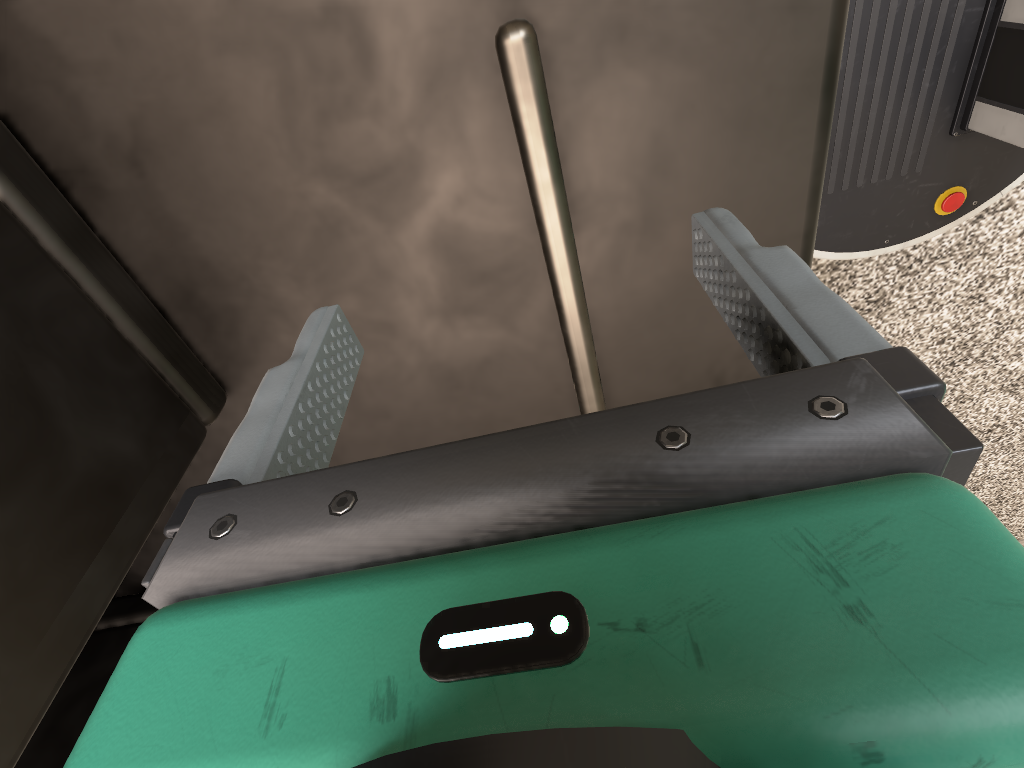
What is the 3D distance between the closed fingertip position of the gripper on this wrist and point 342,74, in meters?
0.174

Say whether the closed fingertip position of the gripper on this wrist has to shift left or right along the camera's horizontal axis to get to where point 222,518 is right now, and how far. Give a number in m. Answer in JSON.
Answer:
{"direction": "left", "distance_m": 0.048}

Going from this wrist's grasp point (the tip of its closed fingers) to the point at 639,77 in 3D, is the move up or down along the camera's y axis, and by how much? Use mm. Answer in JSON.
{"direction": "up", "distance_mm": 125}

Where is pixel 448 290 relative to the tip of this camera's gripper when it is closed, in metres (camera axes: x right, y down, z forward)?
(-0.042, -0.030, 0.169)

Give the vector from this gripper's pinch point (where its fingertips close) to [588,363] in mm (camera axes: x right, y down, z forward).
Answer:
(52, 16, 191)

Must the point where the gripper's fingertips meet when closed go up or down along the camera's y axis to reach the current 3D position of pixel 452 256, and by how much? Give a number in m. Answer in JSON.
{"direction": "up", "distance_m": 0.049}

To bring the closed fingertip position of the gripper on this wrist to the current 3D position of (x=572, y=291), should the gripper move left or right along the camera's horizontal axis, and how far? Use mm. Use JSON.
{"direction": "right", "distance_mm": 37}

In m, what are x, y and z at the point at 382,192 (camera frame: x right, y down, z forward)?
(-0.074, -0.109, 0.289)

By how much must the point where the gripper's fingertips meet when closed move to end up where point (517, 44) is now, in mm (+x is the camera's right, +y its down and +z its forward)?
(2, -124, 70)

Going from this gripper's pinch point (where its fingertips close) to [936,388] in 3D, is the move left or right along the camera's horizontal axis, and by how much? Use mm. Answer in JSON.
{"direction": "right", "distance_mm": 67}

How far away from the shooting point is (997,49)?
2.210 feet

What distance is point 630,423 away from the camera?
0.076 meters

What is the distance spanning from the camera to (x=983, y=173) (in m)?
0.808

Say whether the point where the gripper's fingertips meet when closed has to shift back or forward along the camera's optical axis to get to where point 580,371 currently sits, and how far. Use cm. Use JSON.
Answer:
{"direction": "forward", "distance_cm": 19.5}

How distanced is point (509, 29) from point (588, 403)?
0.772ft

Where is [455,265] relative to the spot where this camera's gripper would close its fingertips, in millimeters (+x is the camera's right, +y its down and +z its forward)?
(-36, -44, 158)

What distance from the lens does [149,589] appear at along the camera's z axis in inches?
2.96

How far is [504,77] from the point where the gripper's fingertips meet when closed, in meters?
0.142
